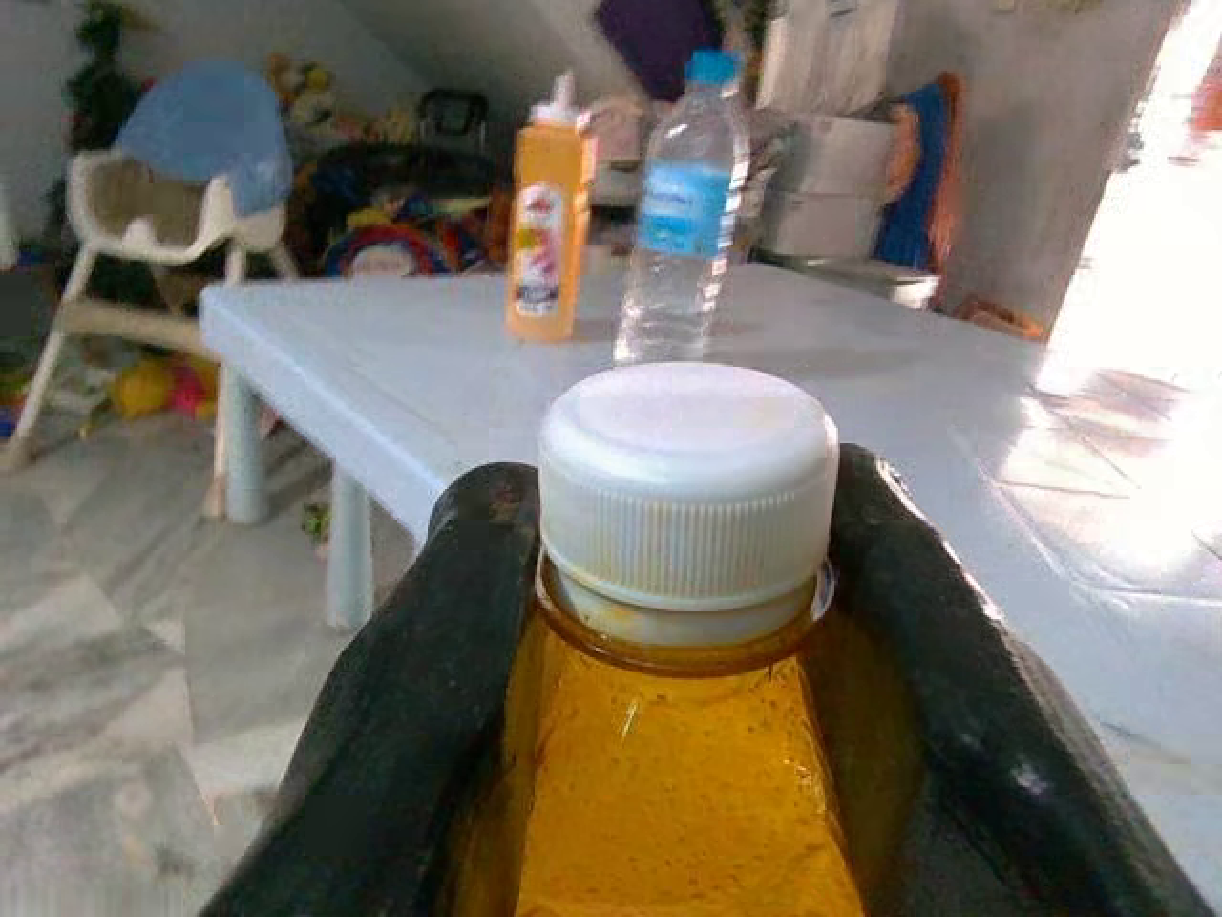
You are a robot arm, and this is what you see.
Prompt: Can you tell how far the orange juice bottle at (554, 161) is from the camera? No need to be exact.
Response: 0.55 m

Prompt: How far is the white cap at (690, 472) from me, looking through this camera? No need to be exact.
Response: 0.06 m

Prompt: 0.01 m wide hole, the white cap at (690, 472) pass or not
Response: No

